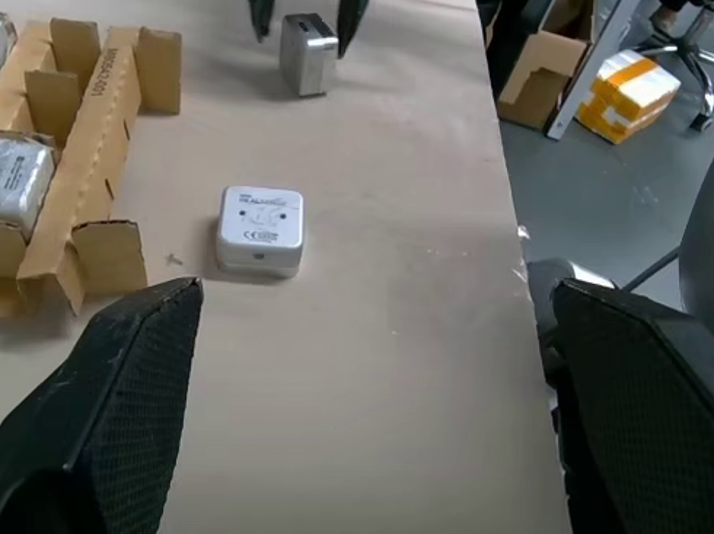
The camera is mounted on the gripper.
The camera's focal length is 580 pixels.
1. distance point (264, 6) and point (386, 104)
Measure in centimeters. Round it.
About 10 cm.
2. Which is nearer in depth, point (587, 120) or point (494, 216)?
Point (494, 216).
3. Guess how far point (56, 312) is from the lens. Measure in centimeters. Round it.
About 23 cm.
